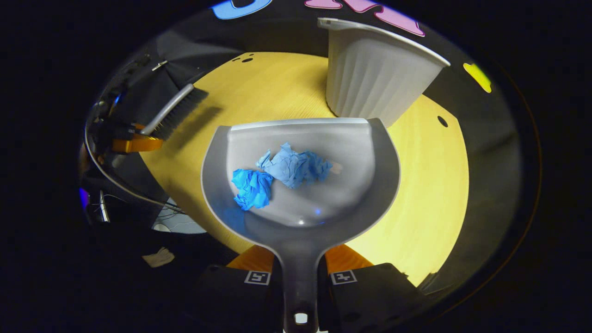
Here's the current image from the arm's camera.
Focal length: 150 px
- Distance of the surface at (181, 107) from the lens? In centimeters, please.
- 17.5 centimeters
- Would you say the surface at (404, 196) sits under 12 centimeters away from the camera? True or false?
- false
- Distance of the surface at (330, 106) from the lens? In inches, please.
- 10.8 inches
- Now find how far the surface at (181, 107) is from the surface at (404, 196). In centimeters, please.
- 44.3 centimeters
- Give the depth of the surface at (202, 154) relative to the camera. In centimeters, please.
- 27.6 centimeters
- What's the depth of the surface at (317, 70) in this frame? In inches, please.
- 14.9 inches
